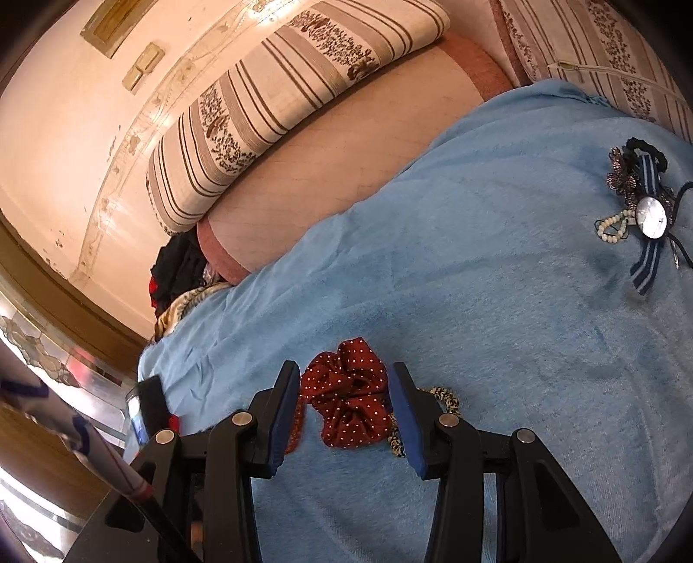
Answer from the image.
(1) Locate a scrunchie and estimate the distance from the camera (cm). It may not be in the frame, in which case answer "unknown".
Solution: <351, 407>, 19 centimeters
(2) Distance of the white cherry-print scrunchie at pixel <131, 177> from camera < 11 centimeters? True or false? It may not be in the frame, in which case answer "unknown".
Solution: unknown
